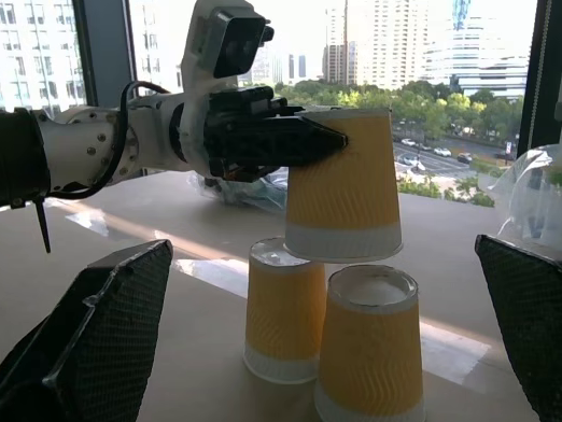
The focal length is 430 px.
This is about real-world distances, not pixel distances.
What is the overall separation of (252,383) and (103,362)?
0.25 metres

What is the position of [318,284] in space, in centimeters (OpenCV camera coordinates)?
(2.5, 4.9, 28.6)

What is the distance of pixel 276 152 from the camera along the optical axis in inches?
9.69

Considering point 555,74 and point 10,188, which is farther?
point 555,74

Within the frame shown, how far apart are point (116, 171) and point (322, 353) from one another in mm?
189

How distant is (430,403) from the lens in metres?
0.27

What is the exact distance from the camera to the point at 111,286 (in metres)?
0.07

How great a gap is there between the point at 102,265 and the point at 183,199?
0.66 meters

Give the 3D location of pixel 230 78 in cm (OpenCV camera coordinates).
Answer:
(-3.3, -8.8, 28.3)

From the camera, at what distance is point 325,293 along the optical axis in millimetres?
293

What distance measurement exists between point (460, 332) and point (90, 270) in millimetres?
333

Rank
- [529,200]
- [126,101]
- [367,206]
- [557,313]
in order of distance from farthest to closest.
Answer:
[529,200] > [126,101] > [367,206] > [557,313]

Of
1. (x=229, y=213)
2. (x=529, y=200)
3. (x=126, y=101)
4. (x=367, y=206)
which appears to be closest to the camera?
(x=367, y=206)

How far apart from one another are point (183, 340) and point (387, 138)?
0.744ft

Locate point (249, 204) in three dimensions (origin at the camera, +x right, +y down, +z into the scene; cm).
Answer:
(-5.1, -1.1, 67.8)

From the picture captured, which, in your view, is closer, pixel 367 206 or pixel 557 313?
pixel 557 313

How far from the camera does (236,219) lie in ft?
2.06

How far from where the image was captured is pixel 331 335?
0.831 ft

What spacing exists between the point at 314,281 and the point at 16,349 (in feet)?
0.76

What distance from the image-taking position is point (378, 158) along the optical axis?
0.24 meters

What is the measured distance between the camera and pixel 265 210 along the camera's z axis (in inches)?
26.08

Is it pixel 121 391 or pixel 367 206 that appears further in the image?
pixel 367 206

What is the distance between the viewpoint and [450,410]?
0.26 metres
